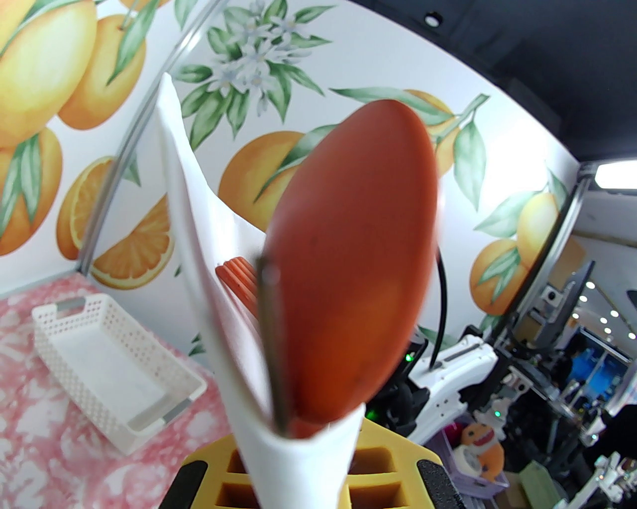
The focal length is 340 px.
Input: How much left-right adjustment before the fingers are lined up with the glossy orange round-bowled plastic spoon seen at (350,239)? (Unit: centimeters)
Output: 1.4 right
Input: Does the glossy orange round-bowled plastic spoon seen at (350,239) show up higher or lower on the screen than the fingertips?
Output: higher
